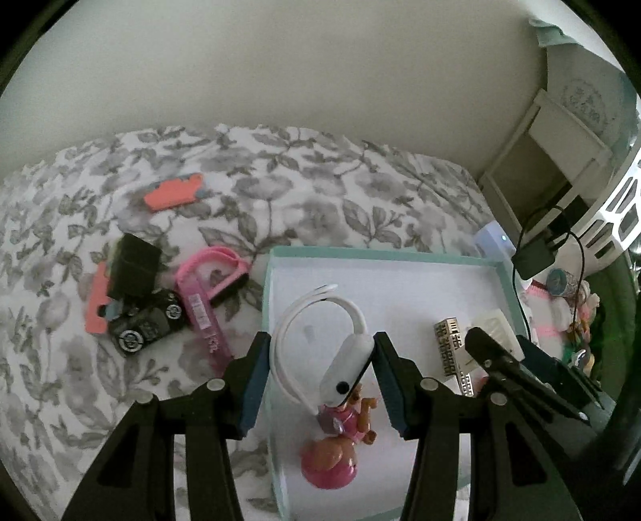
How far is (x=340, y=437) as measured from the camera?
14.3cm

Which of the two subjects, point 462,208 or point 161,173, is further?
point 462,208

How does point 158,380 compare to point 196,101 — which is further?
point 196,101

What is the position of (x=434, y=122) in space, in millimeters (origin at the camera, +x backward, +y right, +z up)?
(-374, 225, 300)

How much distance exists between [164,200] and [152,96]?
273 mm

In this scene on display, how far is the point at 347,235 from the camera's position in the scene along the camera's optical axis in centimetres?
26.2

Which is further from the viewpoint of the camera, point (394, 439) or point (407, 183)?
point (407, 183)

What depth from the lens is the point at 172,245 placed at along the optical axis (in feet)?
0.70

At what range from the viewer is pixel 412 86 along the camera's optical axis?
0.32 metres

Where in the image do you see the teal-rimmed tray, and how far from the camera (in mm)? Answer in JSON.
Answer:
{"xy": [384, 255], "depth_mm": 230}

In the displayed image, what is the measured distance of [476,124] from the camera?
0.36m

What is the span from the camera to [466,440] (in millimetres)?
174

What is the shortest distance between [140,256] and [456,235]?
1.228 ft

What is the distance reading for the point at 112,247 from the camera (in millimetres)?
194

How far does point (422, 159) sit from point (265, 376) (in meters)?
0.45

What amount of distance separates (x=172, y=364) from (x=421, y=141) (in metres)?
0.54

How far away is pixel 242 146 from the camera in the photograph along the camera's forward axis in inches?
11.92

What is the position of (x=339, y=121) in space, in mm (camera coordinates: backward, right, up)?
(-382, 36, 278)
